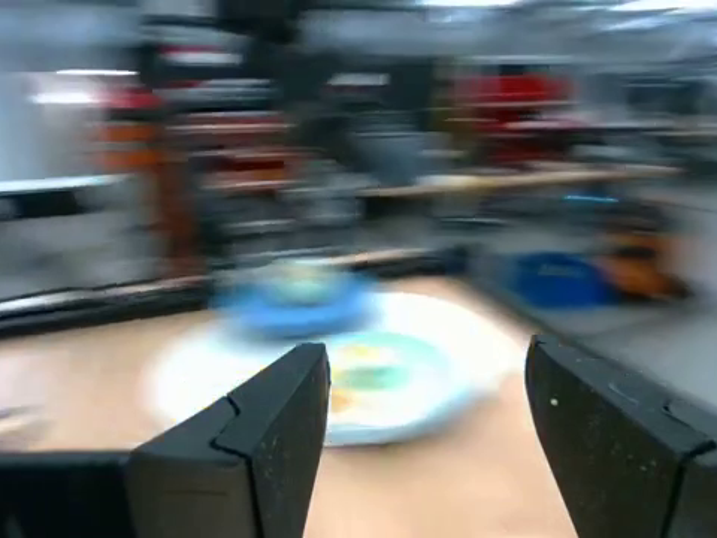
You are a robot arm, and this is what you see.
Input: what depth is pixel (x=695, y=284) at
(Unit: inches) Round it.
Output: About 105 in
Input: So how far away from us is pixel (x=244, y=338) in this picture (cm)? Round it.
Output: About 59 cm
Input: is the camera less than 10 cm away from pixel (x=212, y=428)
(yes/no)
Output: Yes
